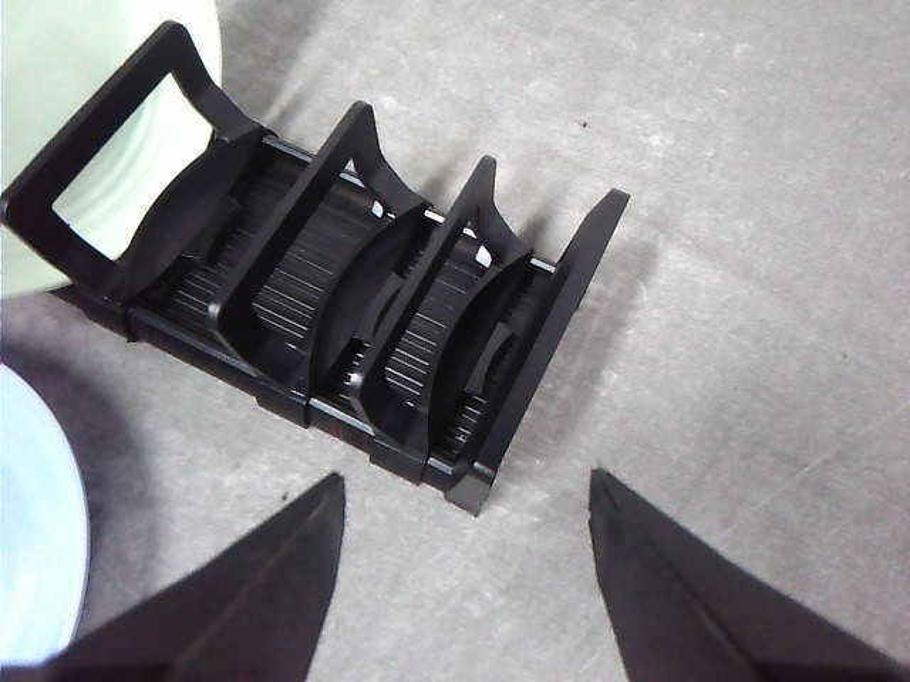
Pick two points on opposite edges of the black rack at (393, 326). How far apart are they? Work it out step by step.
True size ≈ 19.0 cm
Edges: (70, 121), (550, 353)
Size in pixels = √((550 - 70)² + (353 - 121)²) = 533 px
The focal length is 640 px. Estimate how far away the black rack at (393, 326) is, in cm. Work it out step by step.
Depth = focal length × true size / size in pixels = 640 × 19.0 / 533 = 22.8 cm
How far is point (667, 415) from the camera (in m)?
0.28
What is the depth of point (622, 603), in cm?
10.3
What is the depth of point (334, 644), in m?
0.24
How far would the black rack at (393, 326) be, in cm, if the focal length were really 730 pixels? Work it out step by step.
Depth = focal length × true size / size in pixels = 730 × 19.0 / 533 = 26.0 cm
